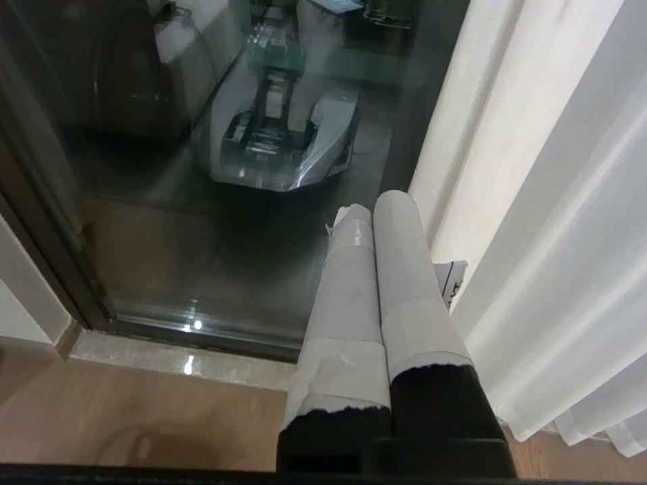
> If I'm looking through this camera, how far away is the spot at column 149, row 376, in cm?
123.3
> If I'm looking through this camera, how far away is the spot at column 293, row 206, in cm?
81.5
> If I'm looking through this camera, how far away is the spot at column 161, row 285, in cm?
111.7
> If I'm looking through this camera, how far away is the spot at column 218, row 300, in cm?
113.8
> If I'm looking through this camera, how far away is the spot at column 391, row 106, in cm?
62.9
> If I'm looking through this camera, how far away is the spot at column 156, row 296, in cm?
116.8
